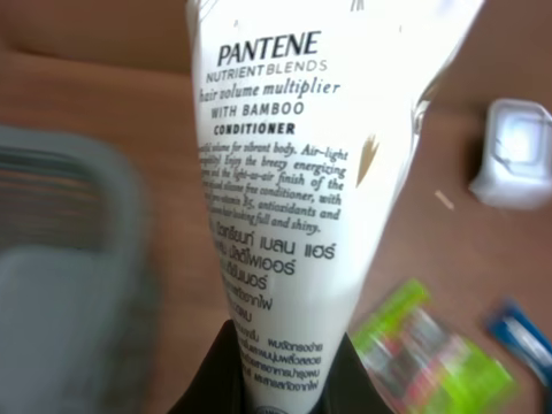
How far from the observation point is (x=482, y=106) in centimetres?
62.0

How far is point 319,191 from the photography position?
61mm

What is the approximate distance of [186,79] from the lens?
63.7cm

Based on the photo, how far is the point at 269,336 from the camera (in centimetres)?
6.4

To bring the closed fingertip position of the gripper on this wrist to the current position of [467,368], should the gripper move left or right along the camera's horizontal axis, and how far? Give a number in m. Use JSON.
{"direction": "right", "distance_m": 0.251}

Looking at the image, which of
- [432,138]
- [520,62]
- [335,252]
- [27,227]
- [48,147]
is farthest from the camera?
[432,138]

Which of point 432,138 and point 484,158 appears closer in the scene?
point 484,158

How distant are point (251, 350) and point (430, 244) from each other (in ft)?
1.771

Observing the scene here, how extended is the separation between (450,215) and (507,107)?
0.178 meters

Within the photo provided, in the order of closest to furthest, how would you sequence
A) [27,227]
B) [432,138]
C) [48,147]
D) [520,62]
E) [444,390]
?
[48,147] < [27,227] < [444,390] < [520,62] < [432,138]

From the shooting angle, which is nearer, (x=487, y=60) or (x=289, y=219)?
(x=289, y=219)

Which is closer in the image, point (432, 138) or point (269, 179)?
point (269, 179)

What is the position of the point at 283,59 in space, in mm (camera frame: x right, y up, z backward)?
(1, 25, -64)

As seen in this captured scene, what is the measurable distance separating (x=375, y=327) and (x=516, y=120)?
14.19 inches

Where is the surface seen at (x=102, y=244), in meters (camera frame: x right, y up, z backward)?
(-0.213, -0.046, -0.459)

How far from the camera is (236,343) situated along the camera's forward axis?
0.070m

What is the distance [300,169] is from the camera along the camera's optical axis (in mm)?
62

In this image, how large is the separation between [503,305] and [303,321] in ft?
1.886

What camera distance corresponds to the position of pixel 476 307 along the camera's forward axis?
20.55 inches

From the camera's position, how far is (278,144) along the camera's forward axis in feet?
0.206

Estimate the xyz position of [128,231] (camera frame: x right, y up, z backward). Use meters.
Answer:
(-0.099, -0.016, -0.249)

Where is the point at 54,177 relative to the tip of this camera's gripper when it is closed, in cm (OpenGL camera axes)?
(-17.9, 5.8, -20.6)

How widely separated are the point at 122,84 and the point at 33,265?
0.322 m

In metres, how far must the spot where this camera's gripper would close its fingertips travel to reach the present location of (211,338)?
0.426

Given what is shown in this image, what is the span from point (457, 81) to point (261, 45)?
0.612m

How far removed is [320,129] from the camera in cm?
6.2

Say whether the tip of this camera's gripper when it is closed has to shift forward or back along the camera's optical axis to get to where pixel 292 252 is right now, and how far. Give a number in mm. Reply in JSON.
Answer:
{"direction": "back", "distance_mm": 33}
